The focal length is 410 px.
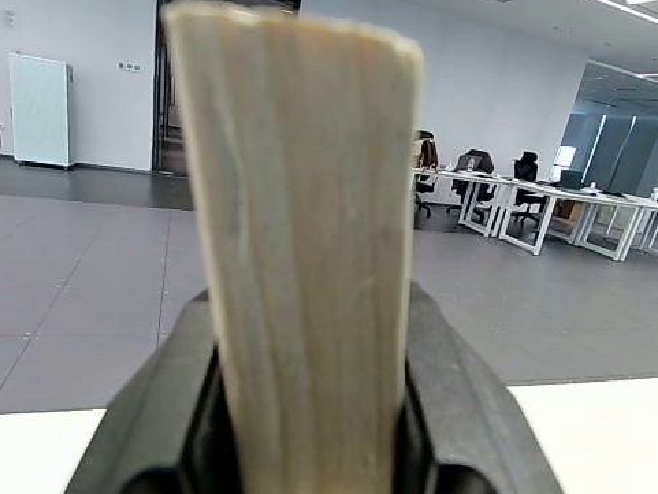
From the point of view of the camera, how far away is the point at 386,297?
0.06 meters

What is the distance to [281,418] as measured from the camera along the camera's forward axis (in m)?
0.06

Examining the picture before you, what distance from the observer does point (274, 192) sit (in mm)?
55

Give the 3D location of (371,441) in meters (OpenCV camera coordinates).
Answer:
(0.006, 0.029, 0.060)

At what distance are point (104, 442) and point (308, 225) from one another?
3.9 cm

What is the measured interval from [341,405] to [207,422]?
0.061ft

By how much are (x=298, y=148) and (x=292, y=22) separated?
1.4 cm

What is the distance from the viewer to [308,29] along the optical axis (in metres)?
0.05

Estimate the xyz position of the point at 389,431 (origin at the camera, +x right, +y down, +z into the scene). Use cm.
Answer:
(0.9, 2.7, 5.9)

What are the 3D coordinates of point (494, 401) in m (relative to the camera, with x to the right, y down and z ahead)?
(0.023, 0.021, 0.055)

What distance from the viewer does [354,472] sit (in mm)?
61

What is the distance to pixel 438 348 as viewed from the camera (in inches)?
2.48

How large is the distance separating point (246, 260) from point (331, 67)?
0.087ft

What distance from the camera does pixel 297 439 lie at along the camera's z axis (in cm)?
6.0

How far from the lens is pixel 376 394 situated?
0.191 feet

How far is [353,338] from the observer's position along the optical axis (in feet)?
0.19
